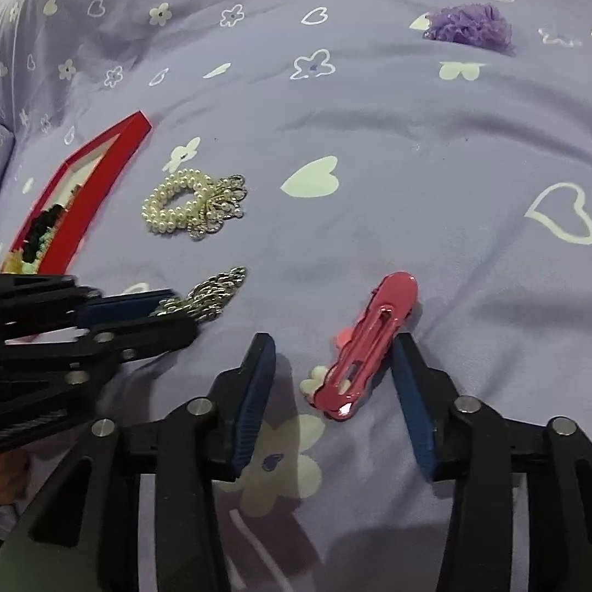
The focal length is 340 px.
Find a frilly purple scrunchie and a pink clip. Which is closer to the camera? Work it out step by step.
Frilly purple scrunchie: pixel (478, 24), depth ≈ 21.5 cm
Pink clip: pixel (362, 353), depth ≈ 11.3 cm
Comparison: 11.3 < 21.5
Closer to the camera: pink clip
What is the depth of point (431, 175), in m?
0.166
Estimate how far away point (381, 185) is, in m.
0.174
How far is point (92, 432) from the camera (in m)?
0.058
